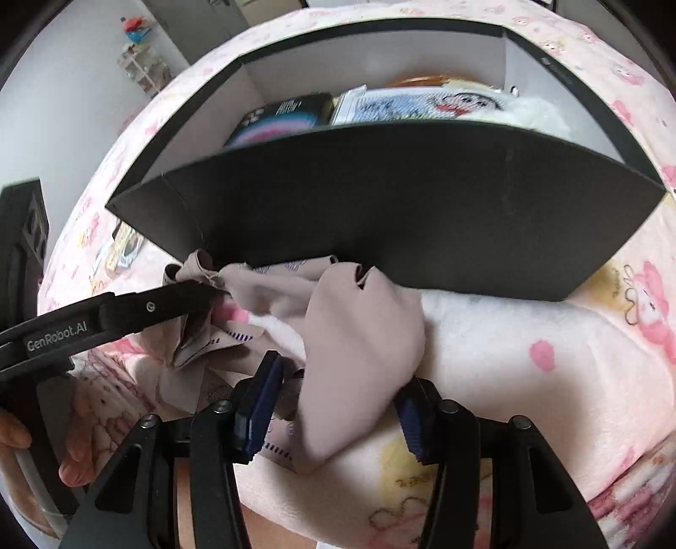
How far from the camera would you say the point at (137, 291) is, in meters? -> That's 0.216 m.
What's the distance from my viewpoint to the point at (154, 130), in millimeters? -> Around 376 mm.
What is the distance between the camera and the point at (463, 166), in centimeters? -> 6.8 cm from the camera.
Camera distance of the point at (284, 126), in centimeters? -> The point at (284, 126) sits about 19.6 cm away.
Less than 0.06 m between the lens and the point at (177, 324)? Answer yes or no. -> No.
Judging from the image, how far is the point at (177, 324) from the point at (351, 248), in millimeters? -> roughly 113 mm
